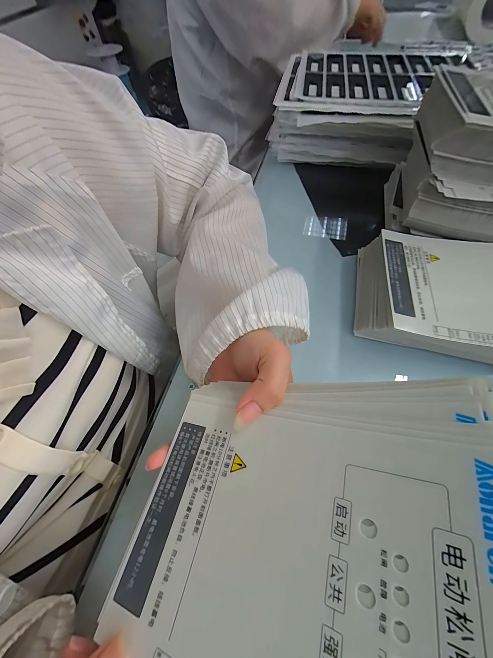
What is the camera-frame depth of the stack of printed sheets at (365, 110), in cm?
44.2
